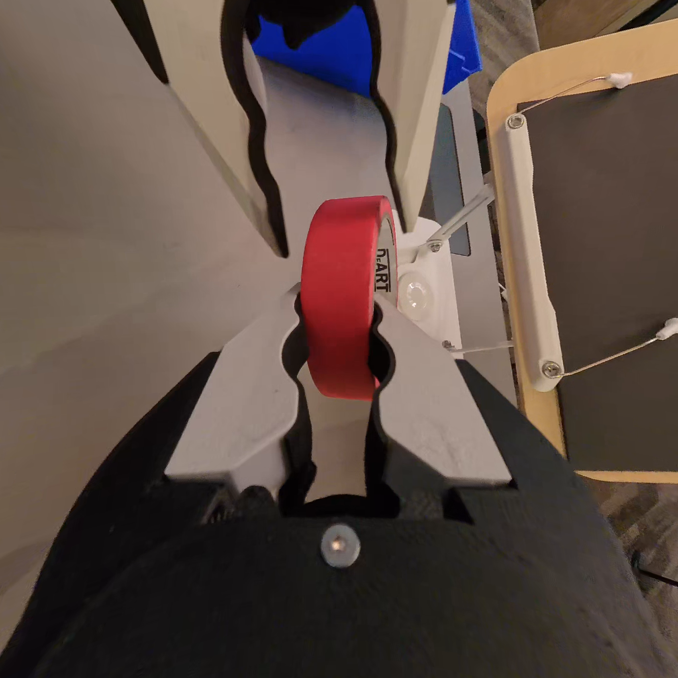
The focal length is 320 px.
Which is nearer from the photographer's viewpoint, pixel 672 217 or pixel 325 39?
pixel 672 217

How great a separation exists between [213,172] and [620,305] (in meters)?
0.347

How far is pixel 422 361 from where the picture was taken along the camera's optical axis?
0.093m

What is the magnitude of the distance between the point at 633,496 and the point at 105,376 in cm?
324.9

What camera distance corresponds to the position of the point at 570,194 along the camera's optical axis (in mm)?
243

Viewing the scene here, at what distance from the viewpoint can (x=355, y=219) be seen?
116 mm

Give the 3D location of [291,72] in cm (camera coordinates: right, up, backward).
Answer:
(-5.4, 30.4, -35.1)

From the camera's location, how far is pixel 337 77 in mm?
369

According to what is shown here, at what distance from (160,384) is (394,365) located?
0.223 meters

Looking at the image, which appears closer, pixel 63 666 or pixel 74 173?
pixel 63 666

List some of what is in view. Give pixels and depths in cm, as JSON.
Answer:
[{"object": "red tape roll", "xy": [339, 301], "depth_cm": 11.2}]

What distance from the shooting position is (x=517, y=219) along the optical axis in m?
0.236

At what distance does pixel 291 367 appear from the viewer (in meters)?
0.101

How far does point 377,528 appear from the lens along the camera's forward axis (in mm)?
53

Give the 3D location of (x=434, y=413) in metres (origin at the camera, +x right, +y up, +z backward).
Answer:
(0.023, -0.017, -0.077)

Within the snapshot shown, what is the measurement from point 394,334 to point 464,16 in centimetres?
51.0

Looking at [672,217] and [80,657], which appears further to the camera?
[672,217]

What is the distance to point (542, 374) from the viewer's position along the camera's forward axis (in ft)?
0.731
